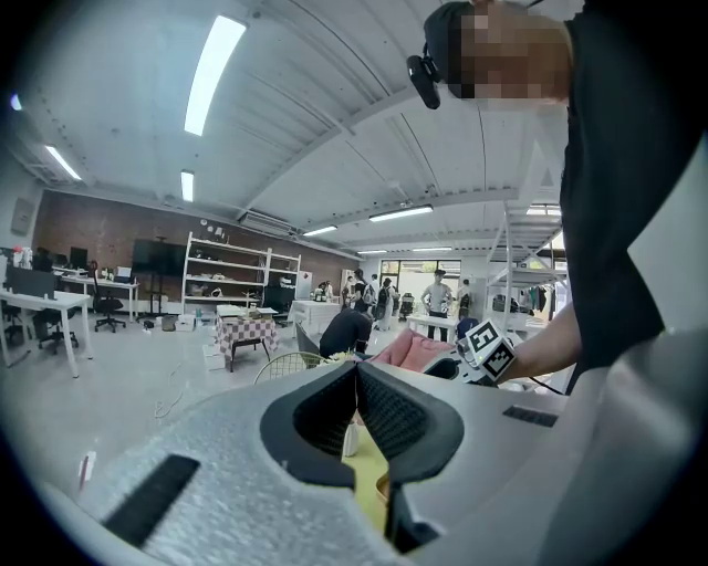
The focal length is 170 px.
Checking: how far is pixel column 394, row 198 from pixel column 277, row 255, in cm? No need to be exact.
Around 333 centimetres, point to point.
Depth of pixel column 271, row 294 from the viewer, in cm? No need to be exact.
Around 407 centimetres.
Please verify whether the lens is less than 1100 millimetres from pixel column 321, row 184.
no
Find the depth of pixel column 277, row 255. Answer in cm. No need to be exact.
Somewhere near 434 centimetres.
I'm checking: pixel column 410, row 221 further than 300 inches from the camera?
no
